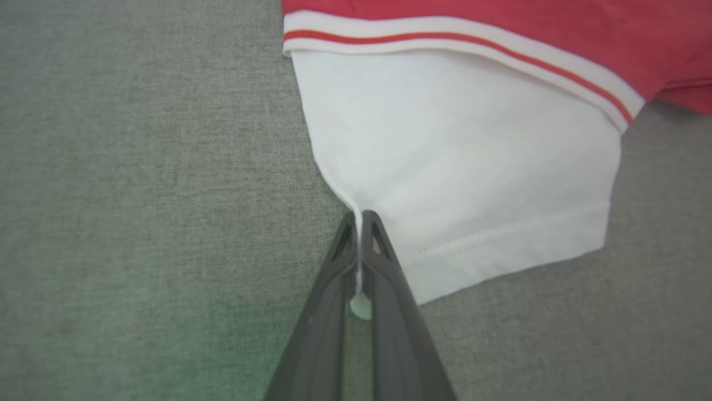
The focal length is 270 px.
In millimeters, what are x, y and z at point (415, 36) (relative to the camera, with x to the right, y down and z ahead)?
(27, -80, 120)

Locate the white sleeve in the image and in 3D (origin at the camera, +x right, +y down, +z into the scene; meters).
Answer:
[461,162], at (0.044, -0.021, 0.112)

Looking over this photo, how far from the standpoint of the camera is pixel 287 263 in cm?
9.7

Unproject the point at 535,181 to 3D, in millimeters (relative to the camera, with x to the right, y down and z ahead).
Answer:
(76, -13, 112)

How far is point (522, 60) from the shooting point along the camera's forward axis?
0.117 metres

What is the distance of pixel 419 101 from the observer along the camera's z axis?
118 millimetres

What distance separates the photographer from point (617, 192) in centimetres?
12.6

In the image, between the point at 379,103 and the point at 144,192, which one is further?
the point at 379,103

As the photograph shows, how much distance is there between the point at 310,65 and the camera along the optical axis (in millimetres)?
120

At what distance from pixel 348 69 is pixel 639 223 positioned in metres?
0.157

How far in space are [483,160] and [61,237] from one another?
0.530ft

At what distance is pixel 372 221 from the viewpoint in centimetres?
9.6

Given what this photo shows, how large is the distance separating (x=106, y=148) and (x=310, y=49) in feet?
0.302

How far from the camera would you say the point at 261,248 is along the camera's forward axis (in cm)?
9.7

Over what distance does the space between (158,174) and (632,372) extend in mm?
207

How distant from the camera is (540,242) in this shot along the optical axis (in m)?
0.111

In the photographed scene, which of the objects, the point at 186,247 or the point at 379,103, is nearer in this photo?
the point at 186,247
